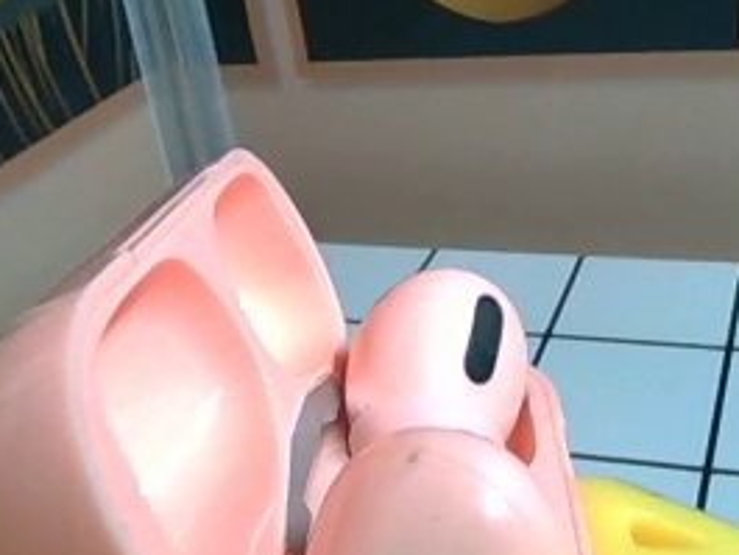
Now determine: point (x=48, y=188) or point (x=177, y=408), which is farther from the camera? I think point (x=48, y=188).
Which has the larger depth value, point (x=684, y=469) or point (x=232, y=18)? I'd go with point (x=232, y=18).
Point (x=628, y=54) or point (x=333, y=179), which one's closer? Point (x=628, y=54).
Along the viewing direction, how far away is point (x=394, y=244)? Its depth is about 85 cm.
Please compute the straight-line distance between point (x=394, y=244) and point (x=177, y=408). About 78 cm, straight-line.
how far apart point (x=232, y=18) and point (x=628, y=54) 29 cm
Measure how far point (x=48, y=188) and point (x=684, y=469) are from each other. Roughly 44 cm.
